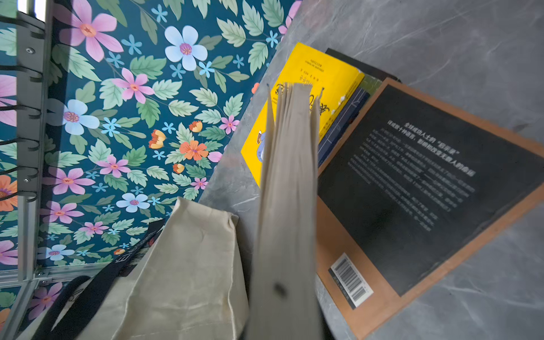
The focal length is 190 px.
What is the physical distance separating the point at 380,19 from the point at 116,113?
565 millimetres

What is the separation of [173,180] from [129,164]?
0.13 meters

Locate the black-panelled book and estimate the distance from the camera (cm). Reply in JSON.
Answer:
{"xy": [411, 182], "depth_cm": 16.7}

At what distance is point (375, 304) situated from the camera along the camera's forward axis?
6.87 inches

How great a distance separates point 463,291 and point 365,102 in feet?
0.61

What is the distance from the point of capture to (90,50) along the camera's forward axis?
0.37 meters

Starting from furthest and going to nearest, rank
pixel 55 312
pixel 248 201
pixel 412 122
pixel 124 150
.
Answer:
pixel 124 150, pixel 248 201, pixel 55 312, pixel 412 122

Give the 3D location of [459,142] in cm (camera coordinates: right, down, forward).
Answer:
(14.1, -1.7, 14.9)

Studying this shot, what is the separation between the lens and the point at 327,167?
0.760 ft

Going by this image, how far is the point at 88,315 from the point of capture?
0.25 m

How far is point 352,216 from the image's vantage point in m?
0.20

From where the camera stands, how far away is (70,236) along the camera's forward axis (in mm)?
615

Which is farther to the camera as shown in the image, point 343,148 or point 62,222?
point 62,222

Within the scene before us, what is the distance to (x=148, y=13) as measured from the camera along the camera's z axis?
0.36 meters

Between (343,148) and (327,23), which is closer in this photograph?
(343,148)

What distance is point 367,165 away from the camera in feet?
0.65

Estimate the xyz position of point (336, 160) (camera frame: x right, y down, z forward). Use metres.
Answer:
(0.066, -0.006, 0.224)

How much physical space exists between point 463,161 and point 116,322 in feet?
1.34
